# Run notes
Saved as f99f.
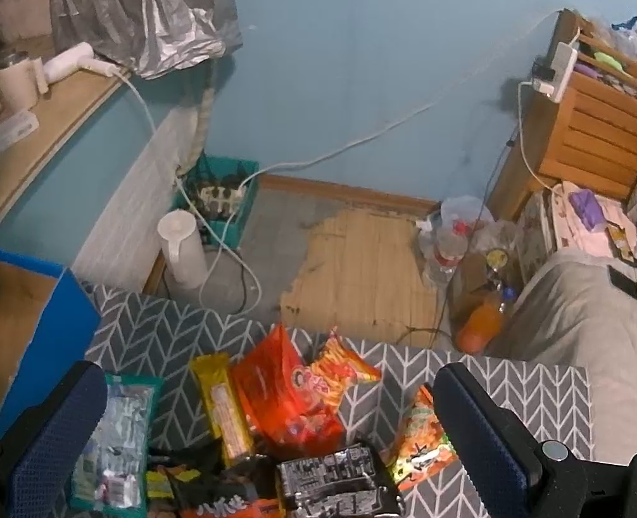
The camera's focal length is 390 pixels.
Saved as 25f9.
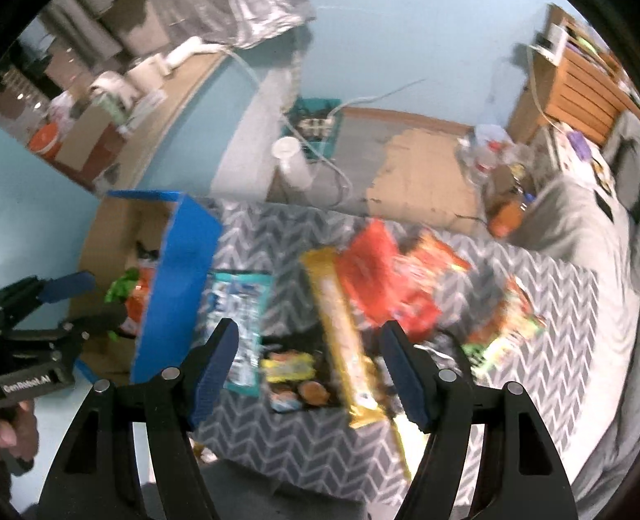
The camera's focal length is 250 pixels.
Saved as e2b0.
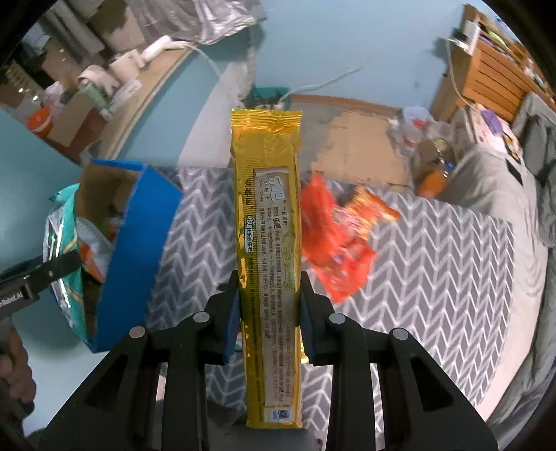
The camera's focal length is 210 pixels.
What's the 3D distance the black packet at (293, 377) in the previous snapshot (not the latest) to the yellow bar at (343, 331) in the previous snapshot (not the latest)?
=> Close to 75 millimeters.
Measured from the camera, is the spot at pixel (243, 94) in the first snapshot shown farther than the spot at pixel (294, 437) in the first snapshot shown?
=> yes
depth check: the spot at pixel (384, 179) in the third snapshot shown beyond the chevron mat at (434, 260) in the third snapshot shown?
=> yes
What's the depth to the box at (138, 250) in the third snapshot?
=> Looks like 275 millimeters.
